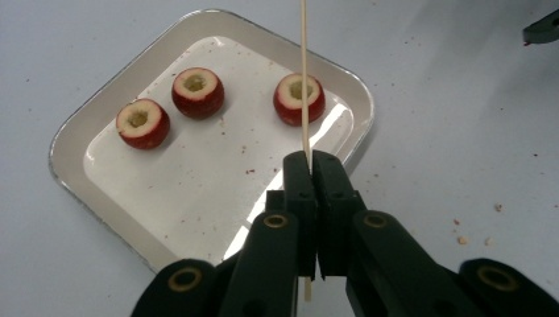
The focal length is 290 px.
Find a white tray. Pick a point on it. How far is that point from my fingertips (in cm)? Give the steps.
Where the fingertips would meet: pixel (304, 177), depth ≈ 11.4 cm
White tray: pixel (177, 194), depth ≈ 16.5 cm
Forward = object depth − fingertip depth = 16.5 − 11.4 = 5.1 cm
Right of the fingertips ≈ -6.9 cm
Down from the fingertips ≈ 1.3 cm
Straight-line distance = √(forward² + right² + down²) = √(5.1² + (-6.9)² + 1.3²) = 8.7 cm
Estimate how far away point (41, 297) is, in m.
0.150
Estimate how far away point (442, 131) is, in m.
0.175
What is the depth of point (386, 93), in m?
0.188
